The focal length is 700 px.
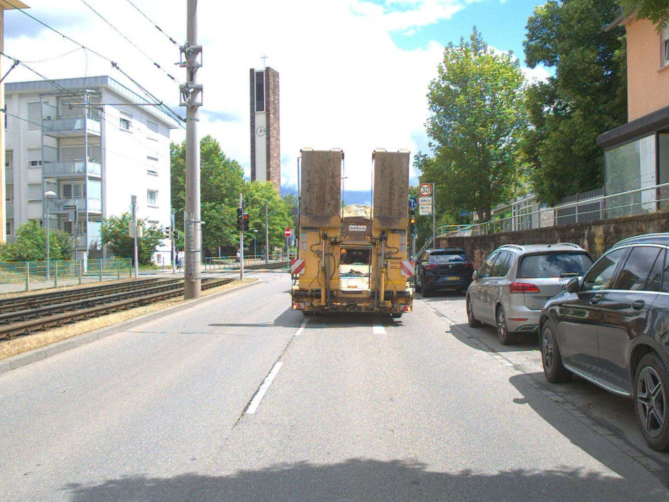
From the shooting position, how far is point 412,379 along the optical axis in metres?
8.48

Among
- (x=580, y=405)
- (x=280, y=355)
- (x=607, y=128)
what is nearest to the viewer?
(x=580, y=405)

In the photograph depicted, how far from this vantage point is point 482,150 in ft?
108

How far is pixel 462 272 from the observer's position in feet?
75.3

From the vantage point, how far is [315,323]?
14610 millimetres

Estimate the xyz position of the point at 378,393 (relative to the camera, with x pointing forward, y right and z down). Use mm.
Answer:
(7595, 478, 1479)

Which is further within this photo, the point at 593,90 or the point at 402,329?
the point at 593,90

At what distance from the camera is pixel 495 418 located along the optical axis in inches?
252

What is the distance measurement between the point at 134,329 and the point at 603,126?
57.4 ft

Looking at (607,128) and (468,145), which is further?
(468,145)

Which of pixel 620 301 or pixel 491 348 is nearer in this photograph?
pixel 620 301

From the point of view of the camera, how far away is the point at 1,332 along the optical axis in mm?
14875

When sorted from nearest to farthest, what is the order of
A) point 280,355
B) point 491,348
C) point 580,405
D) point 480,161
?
point 580,405 < point 280,355 < point 491,348 < point 480,161

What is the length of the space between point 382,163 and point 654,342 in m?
9.31

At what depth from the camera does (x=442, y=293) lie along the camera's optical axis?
24331mm

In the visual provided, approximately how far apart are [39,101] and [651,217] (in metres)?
53.9

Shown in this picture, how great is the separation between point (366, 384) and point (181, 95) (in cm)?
1579

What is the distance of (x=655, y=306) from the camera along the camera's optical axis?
5.50 metres

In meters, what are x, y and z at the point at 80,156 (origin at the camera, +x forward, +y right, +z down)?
(54.97, -19.72, -6.99)

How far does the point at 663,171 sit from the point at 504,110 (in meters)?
17.1

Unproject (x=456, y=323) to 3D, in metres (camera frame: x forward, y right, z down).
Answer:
(14.85, 2.61, 1.48)

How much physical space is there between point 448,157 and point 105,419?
2870 centimetres

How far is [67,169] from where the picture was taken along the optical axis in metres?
52.8
